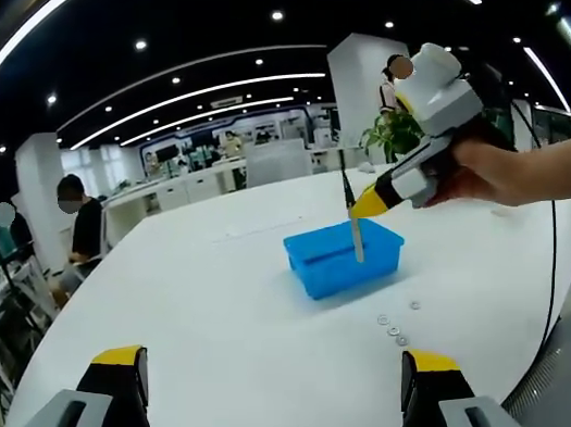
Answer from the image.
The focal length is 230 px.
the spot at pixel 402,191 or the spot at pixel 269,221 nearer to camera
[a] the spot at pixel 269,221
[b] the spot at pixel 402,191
b
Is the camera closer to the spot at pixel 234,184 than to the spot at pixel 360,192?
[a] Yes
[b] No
b
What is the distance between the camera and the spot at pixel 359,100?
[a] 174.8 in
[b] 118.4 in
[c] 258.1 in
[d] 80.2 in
b
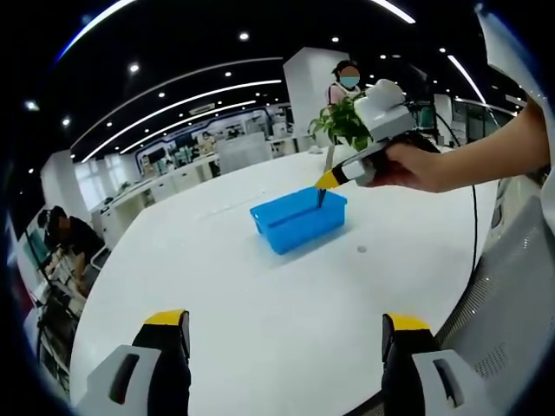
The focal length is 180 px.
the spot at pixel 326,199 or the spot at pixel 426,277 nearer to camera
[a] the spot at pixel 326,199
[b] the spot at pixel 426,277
b
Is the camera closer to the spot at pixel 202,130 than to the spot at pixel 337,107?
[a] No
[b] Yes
a
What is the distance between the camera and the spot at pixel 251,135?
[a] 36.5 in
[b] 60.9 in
b
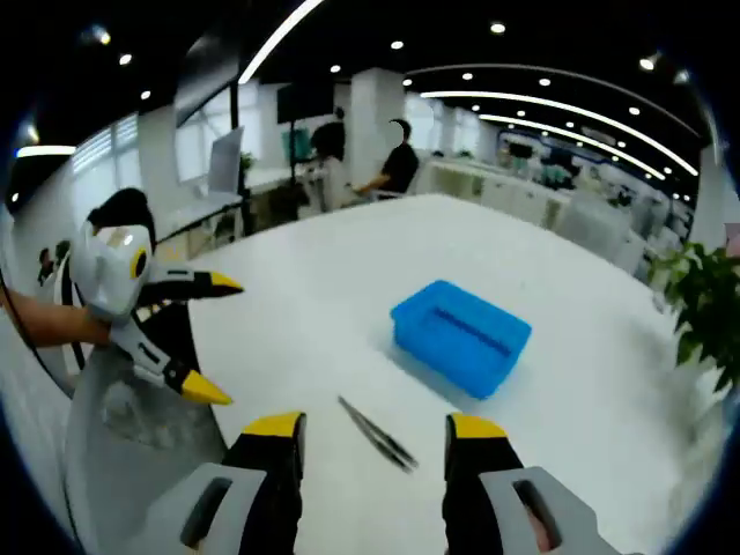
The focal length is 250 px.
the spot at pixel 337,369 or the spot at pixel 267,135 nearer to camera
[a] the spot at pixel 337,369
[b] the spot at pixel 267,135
a
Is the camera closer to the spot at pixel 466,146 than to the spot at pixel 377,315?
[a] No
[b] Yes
a
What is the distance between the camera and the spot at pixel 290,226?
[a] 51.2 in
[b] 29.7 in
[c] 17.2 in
b
